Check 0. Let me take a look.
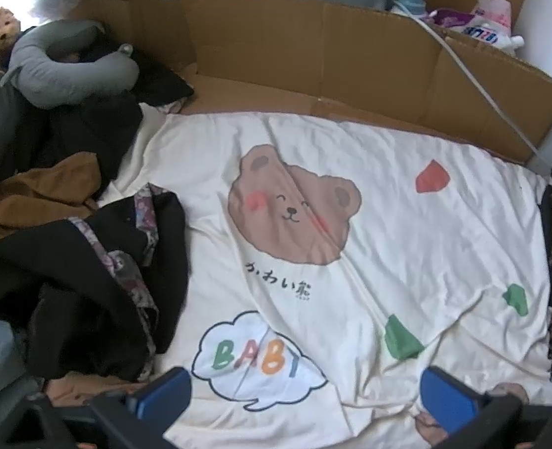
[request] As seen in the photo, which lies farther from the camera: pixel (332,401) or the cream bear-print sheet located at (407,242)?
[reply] cream bear-print sheet located at (407,242)
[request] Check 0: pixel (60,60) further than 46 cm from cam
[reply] yes
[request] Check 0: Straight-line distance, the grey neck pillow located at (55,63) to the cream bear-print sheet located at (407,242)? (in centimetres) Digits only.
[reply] 68.9
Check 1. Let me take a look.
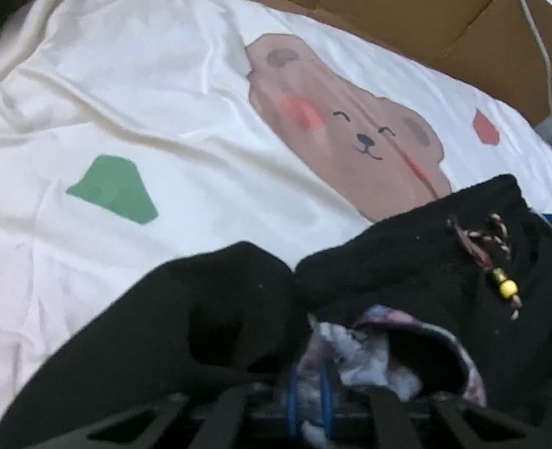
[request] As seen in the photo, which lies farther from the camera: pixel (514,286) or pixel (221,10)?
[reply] pixel (221,10)
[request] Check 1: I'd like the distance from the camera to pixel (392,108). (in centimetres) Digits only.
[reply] 33.7
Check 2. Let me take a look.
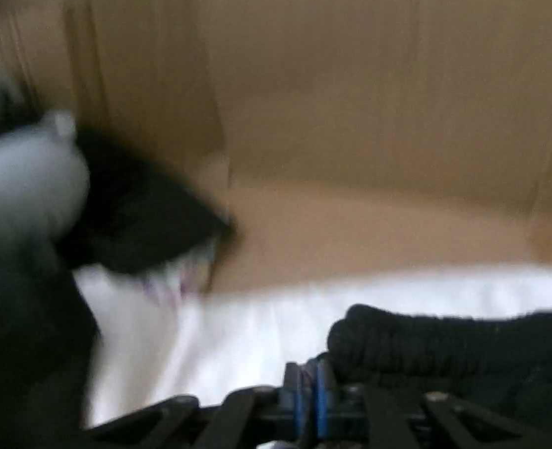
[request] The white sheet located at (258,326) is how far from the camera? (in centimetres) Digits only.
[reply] 21.4
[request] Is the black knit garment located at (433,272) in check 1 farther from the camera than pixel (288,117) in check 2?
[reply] no
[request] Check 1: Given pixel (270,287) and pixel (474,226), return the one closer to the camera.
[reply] pixel (270,287)
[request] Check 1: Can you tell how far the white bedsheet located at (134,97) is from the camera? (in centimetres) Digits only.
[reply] 22.8
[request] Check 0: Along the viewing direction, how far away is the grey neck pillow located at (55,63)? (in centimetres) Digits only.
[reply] 53.9
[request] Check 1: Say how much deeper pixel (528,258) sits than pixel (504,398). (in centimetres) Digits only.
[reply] 7.5
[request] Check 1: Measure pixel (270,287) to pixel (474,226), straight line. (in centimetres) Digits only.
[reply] 17.8
